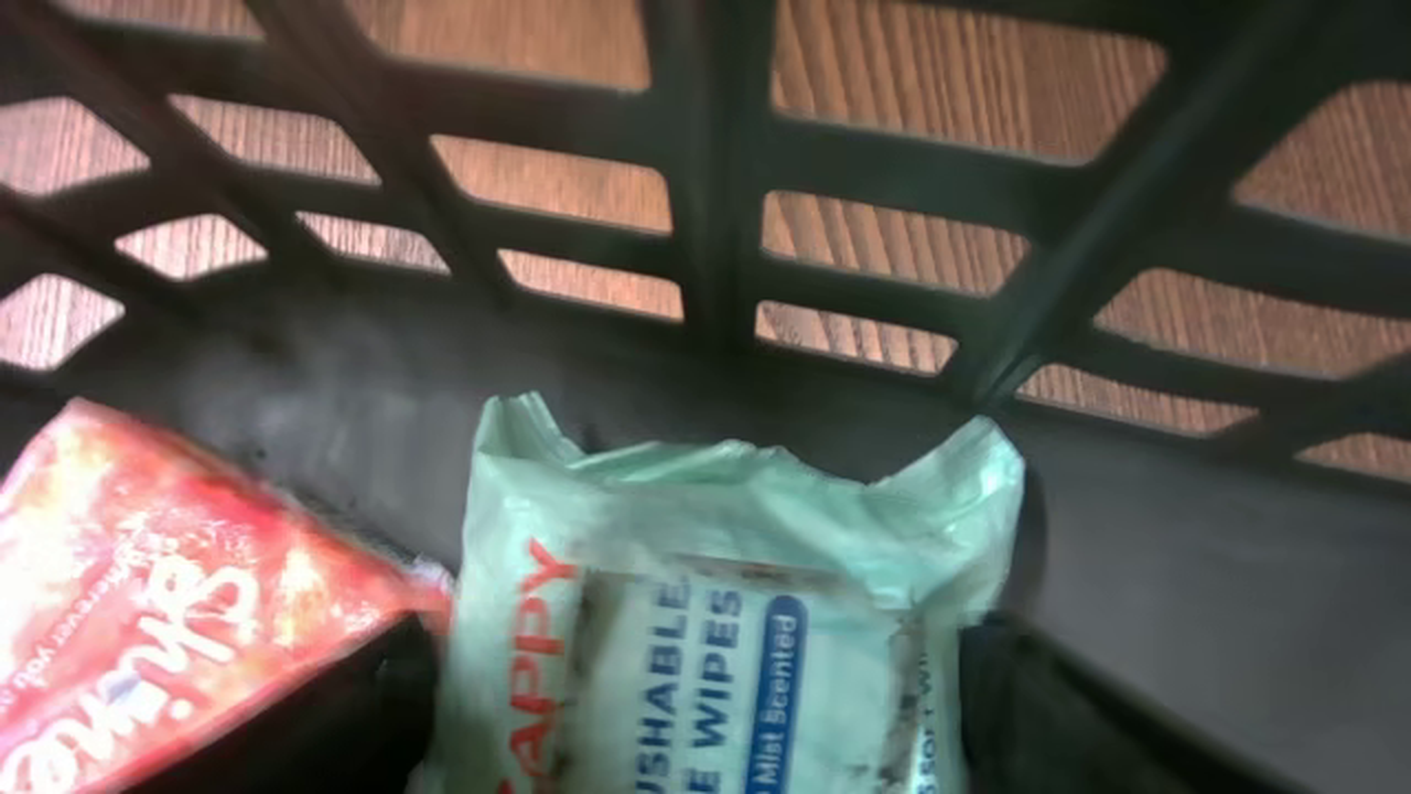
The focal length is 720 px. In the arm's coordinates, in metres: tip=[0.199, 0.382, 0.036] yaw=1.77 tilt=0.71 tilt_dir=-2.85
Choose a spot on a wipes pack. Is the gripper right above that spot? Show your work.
Wipes pack: pixel (717, 596)
Going straight down, the gripper lands at: (699, 651)
Offset right in the image ≈ 0.003 m
Offset up in the image ≈ 0.006 m
Image right, in the arm's axes = (cos(yaw), sin(yaw)) = (cos(1.77), sin(1.77)) = (-0.198, 0.980)
Image up, in the arm's axes = (-sin(yaw), cos(yaw)) = (-0.980, -0.198)
Move = offset right * image right + offset up * image up = 0.003 * (-0.198, 0.980) + 0.006 * (-0.980, -0.198) = (-0.006, 0.002) m
New position = tip + move = (0.199, 0.382) + (-0.006, 0.002) = (0.193, 0.384) m
Length of the move = sqrt((-0.006)^2 + 0.002^2) = 0.006 m
Lined up (within 0.02 m)? 0.006 < 0.02, so yes
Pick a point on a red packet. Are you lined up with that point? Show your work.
Red packet: pixel (188, 596)
Going straight down, the gripper lands at: (699, 651)
Offset right in the image ≈ -0.065 m
Offset up in the image ≈ 0.006 m
Image right, in the arm's axes = (cos(yaw), sin(yaw)) = (cos(1.77), sin(1.77)) = (-0.198, 0.980)
Image up, in the arm's axes = (-sin(yaw), cos(yaw)) = (-0.980, -0.198)
Move = offset right * image right + offset up * image up = -0.065 * (-0.198, 0.980) + 0.006 * (-0.980, -0.198) = (0.007, -0.065) m
New position = tip + move = (0.199, 0.382) + (0.007, -0.065) = (0.206, 0.317) m
Length of the move = sqrt(0.007^2 + (-0.065)^2) = 0.065 m
Lined up (within 0.02 m)? 0.065 >= 0.02, so no
